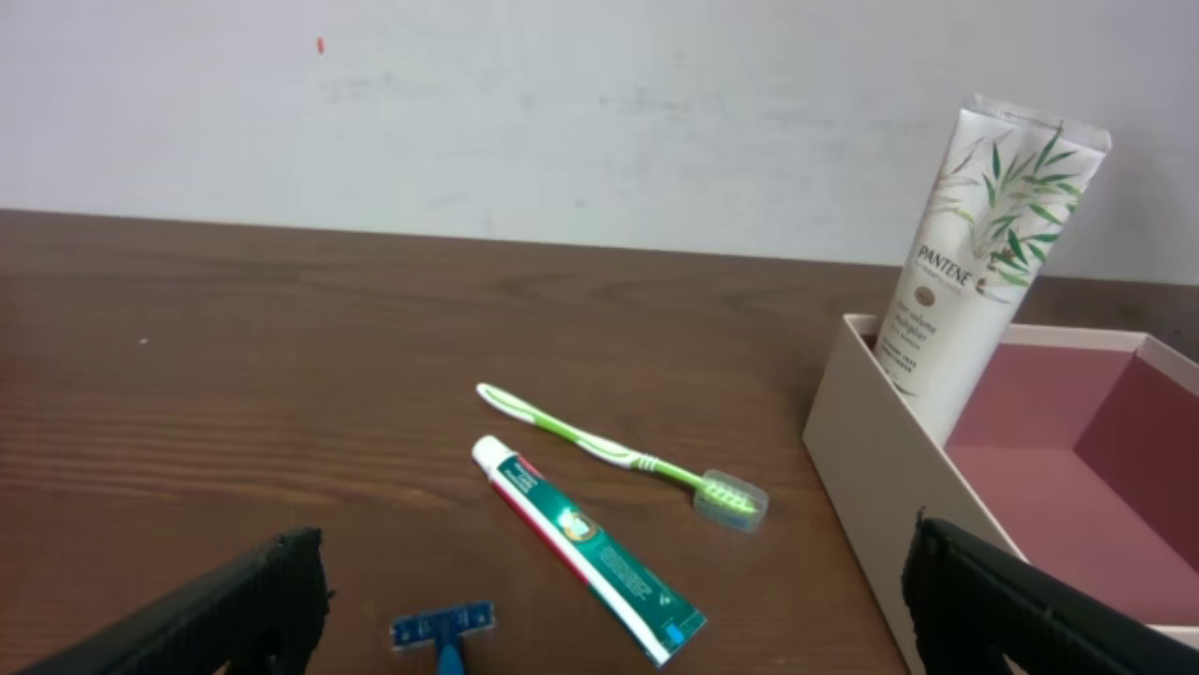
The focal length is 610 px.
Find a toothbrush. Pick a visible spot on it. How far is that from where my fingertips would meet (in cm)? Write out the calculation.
Where the fingertips would meet: at (595, 553), depth: about 9.5 cm
Toothbrush: at (731, 499), depth: about 31.7 cm
Ahead = object depth - fingertip depth = 31.7 - 9.5 = 22.2 cm
Right of the fingertips: about 6.8 cm
Down from the fingertips: about 5.1 cm
Straight-line distance = sqrt(ahead^2 + right^2 + down^2) = sqrt(22.2^2 + 6.8^2 + 5.1^2) = 23.8 cm
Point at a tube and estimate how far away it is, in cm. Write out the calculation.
Position in the image: (1025, 156)
Opposite edges: (918, 229), (1026, 289)
Apparent size = sqrt((1026 - 918)^2 + (289 - 229)^2) = 124 px
Physical size: about 5.2 cm
Depth = focal length * physical size / apparent size = 610 * 5.2 / 124 = 25.6 cm
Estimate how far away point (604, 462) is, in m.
0.357
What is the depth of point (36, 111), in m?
0.526
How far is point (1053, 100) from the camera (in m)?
0.558
